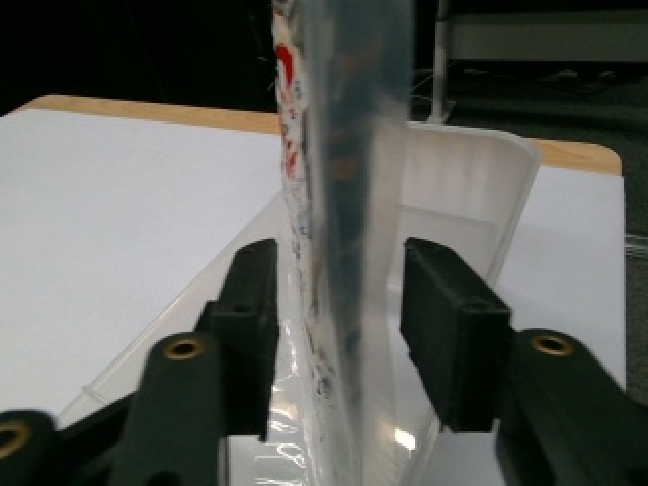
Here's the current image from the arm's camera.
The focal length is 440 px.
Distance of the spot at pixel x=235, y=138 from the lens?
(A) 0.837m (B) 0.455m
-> (B)
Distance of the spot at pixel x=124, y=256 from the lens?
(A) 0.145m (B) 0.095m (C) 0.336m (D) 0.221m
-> (C)
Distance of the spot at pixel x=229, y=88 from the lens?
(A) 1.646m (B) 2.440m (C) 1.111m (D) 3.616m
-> (A)
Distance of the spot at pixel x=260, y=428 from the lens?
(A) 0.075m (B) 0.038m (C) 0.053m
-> (A)
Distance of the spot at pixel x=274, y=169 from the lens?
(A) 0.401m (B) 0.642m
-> (A)
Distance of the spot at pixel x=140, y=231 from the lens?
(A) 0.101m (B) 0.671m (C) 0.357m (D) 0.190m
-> (C)
